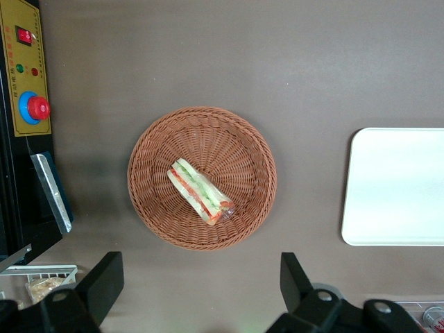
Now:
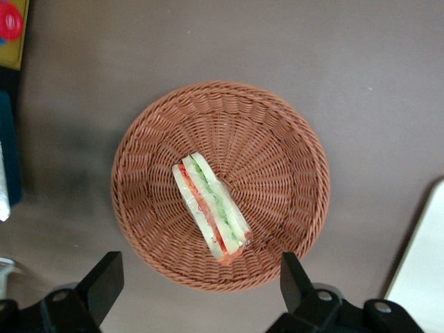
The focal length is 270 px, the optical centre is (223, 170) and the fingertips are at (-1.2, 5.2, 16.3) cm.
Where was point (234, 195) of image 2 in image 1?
[213, 180]
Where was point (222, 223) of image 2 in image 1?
[204, 199]
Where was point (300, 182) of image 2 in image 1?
[255, 160]
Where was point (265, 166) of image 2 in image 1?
[229, 156]
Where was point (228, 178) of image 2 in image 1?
[206, 170]
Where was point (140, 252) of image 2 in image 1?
[160, 234]
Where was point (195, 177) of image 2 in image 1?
[183, 174]
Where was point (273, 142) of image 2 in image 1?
[230, 138]
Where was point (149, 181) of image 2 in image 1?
[154, 185]
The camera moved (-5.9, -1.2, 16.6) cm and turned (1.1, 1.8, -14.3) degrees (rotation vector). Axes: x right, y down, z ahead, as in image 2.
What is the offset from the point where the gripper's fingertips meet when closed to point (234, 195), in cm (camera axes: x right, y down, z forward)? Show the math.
In image 1: (213, 180)
Lens distortion: small
With the camera's turn undone = (213, 180) rotated by (-1.1, -1.8, 14.3) degrees = (202, 181)
Disparity in x = 202 - 234 = -32 px
Pixels from centre = 202 - 223 = -21 px
Depth = (focal length * move right - pixels from centre * move ahead) / disparity = (270 * (-5.9) - (-21) * 16.6) / (-32) = (-1593 - (-348.6)) / (-32) = -1244.4 / (-32) = 38.9 cm
Right of the camera = (x - centre x) * depth / focal length = (234 - 223) * 38.9 / 270 = 1.6 cm
Down from the camera = (y - centre y) * depth / focal length = (195 - 170) * 38.9 / 270 = 3.6 cm
Offset = (right, down, depth) - fingertips = (1.6, 3.6, 38.9) - (-1.2, 5.2, 16.3) = (2.8, -1.6, 22.6) cm
Is that point where the fingertips would close? no
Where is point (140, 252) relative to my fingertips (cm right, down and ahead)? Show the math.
In image 1: (160, 234)
Lens distortion: small
With the camera's turn undone = (160, 234) rotated by (-1.1, -1.8, 14.3) degrees = (136, 221)
Disparity in y = 221 - 252 = -31 px
Pixels from centre = 221 - 170 = 51 px
Depth = (focal length * move down - pixels from centre * move ahead) / disparity = (270 * (-1.2) - 51 * 16.6) / (-31) = (-324 - 846.6) / (-31) = -1170.6 / (-31) = 37.8 cm
Right of the camera ~ -11.7 cm
Down from the camera ~ 11.6 cm
Offset = (right, down, depth) - fingertips = (-11.7, 11.6, 37.8) - (-1.2, 5.2, 16.3) = (-10.5, 6.4, 21.5) cm
Is that point where the fingertips would close? no
